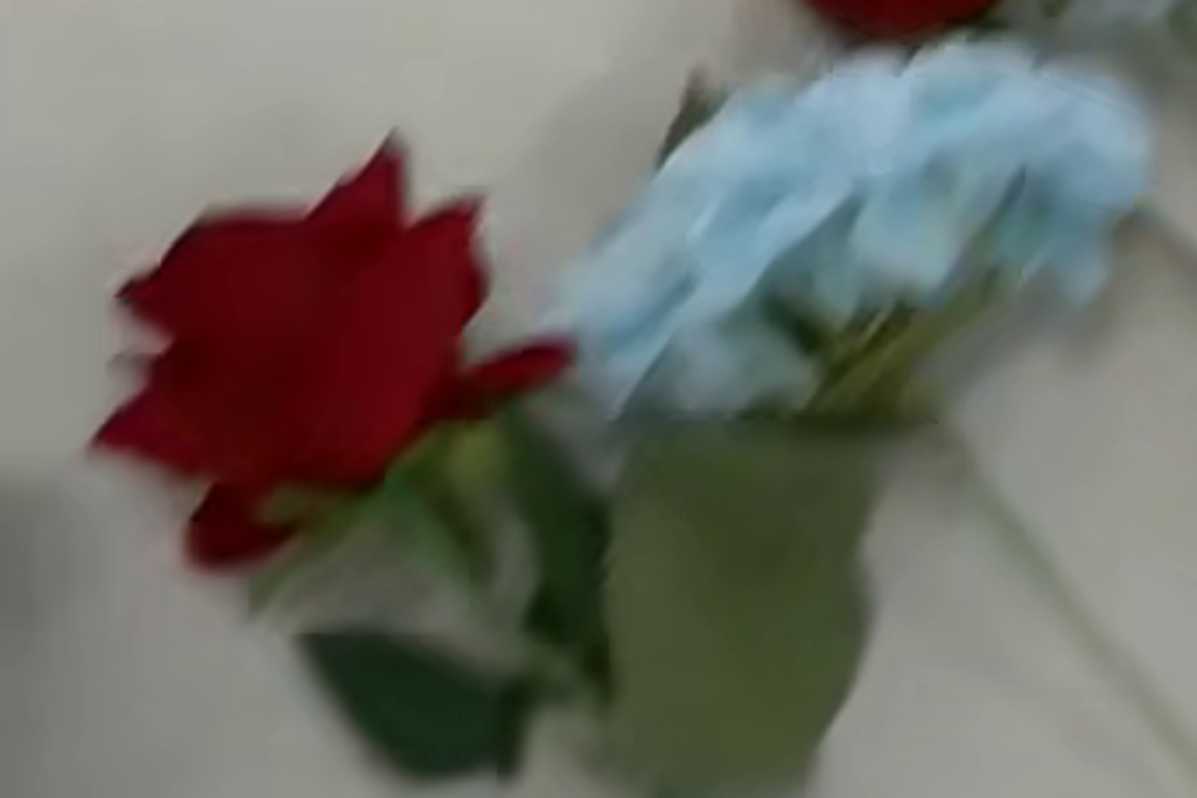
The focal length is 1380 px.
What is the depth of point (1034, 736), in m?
0.366
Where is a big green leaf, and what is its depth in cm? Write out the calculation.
Location: (740, 603)
Endpoints: (726, 791), (748, 421)
Apparent span = √((748 − 726)² + (791 − 421)²) = 371 px
True span ≈ 8.8 cm
Depth = focal length × true span ÷ apparent span = 1380 × 8.8 ÷ 371 = 32.7 cm
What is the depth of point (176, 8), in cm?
34.4
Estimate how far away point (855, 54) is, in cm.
43.1
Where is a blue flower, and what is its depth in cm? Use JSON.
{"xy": [862, 183], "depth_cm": 31.4}
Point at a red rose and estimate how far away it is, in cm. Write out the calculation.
Location: (337, 341)
Endpoints: (123, 454), (475, 238)
Apparent span = √((475 − 123)² + (454 − 238)²) = 413 px
True span ≈ 8.1 cm
Depth = focal length × true span ÷ apparent span = 1380 × 8.1 ÷ 413 = 27.1 cm
